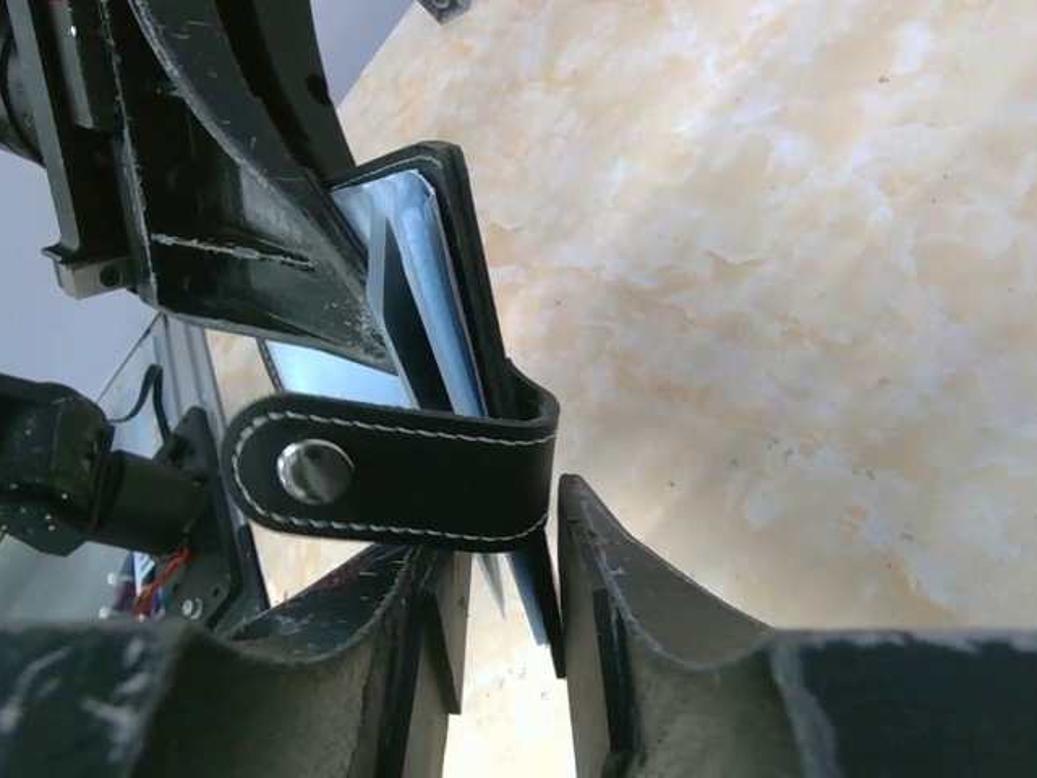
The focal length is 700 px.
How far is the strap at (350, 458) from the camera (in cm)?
9.4
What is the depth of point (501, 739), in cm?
27.5
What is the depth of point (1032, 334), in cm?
20.8
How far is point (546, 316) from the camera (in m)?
0.347
